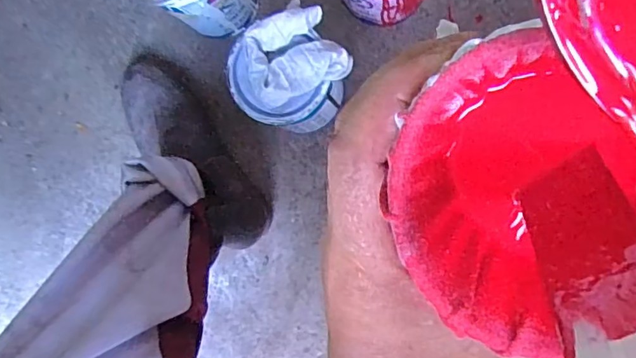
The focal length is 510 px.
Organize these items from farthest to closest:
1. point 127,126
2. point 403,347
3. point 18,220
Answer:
point 18,220, point 127,126, point 403,347

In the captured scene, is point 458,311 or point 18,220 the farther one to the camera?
point 18,220

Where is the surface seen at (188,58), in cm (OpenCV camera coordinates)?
(-16.9, -16.0, 67.4)

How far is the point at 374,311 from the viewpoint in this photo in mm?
161

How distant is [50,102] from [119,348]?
1.652 ft

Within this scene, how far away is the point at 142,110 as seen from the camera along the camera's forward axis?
63.4 cm

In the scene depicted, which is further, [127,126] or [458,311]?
[127,126]

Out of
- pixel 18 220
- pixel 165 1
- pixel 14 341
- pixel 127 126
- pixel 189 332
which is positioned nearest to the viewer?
pixel 14 341

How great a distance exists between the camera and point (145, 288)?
0.37 m

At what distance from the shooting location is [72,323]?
32.5cm

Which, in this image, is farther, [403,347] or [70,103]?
[70,103]

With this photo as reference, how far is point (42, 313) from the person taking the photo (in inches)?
12.92

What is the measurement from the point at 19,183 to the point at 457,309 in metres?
0.73

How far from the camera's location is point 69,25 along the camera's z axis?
0.70m

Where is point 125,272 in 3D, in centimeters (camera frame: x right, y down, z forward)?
(-13.9, 6.8, 38.3)

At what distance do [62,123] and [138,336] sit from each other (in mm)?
472

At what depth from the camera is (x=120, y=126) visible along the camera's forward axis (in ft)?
2.25

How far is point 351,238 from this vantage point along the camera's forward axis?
0.516 feet

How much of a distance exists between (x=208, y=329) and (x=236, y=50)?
0.36 m

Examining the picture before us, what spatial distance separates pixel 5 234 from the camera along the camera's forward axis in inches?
28.55

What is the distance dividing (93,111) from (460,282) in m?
0.67

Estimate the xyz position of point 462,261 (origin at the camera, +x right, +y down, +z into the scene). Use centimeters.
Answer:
(3.8, 2.2, 13.5)

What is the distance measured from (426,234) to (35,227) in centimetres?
72.7
